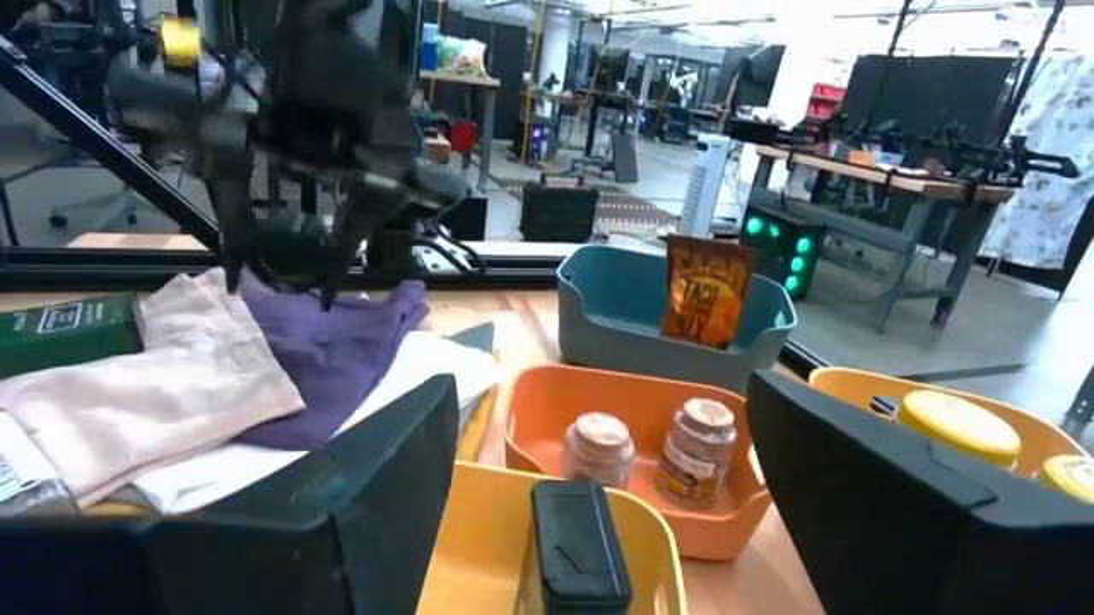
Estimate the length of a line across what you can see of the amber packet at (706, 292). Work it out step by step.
Real span ≈ 6.7 cm
Opposite edges: (667, 287), (743, 298)
Span in pixels = √((743 − 667)² + (298 − 287)²) = 77 px
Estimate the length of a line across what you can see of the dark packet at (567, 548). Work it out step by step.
Real span ≈ 3.1 cm
Opposite edges: (537, 552), (620, 543)
Span in pixels = √((620 − 537)² + (552 − 543)²) = 83 px
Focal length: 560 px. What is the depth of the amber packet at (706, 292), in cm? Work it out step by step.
Distance from the camera = focal length × real span ÷ span in pixels = 560 × 6.7 ÷ 77 = 48.7 cm
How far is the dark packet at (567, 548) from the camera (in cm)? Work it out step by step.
Distance from the camera = focal length × real span ÷ span in pixels = 560 × 3.1 ÷ 83 = 20.9 cm
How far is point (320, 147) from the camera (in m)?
0.296
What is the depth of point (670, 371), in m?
0.468
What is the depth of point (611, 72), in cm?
504.7
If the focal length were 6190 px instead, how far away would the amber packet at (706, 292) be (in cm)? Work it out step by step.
Distance from the camera = focal length × real span ÷ span in pixels = 6190 × 6.7 ÷ 77 = 538.6 cm
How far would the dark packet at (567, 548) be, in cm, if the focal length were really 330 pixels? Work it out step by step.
Distance from the camera = focal length × real span ÷ span in pixels = 330 × 3.1 ÷ 83 = 12.3 cm
